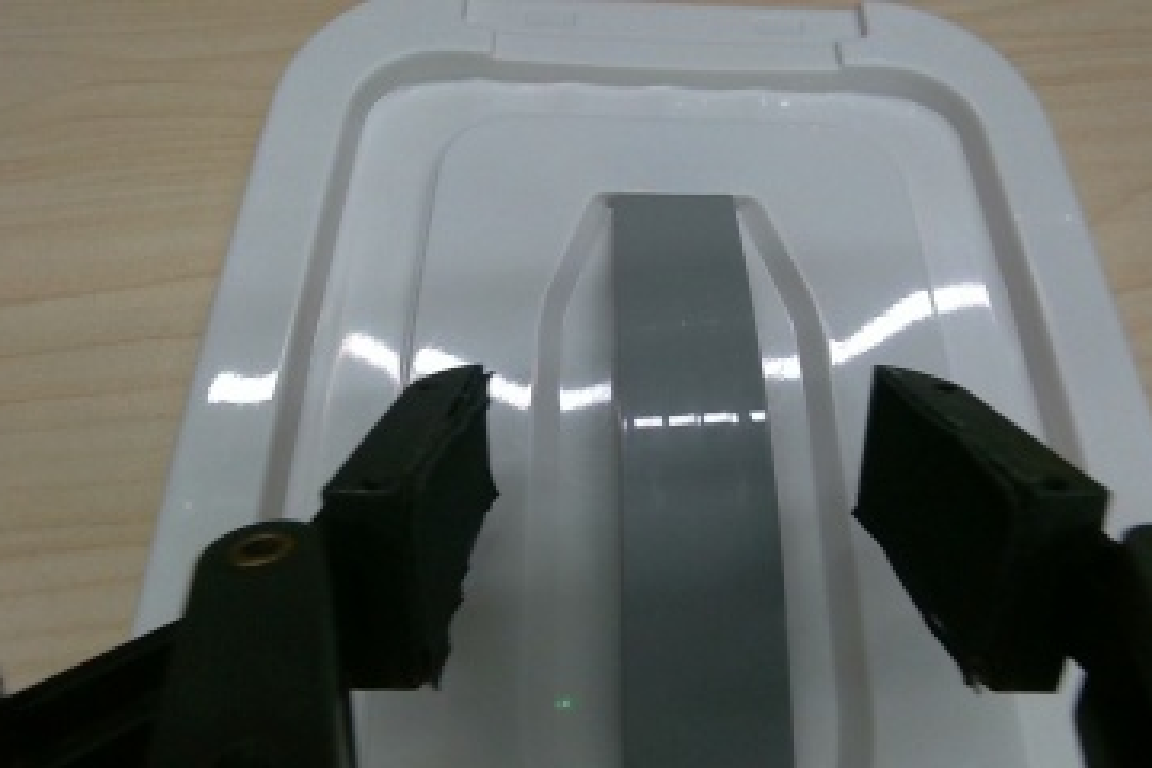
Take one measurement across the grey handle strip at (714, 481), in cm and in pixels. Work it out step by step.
True span ≈ 2.4 cm
Edges: (620, 483), (771, 480)
Apparent span = √((771 - 620)² + (483 - 480)²) = 151 px
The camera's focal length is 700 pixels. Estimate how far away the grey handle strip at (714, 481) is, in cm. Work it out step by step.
Distance from the camera = focal length · true span / apparent span = 700 · 2.4 / 151 = 11.1 cm
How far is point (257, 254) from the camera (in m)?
0.137
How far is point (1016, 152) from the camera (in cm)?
15.5
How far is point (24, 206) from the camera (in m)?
0.146
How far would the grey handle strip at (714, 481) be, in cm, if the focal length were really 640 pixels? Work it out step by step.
Distance from the camera = focal length · true span / apparent span = 640 · 2.4 / 151 = 10.2 cm
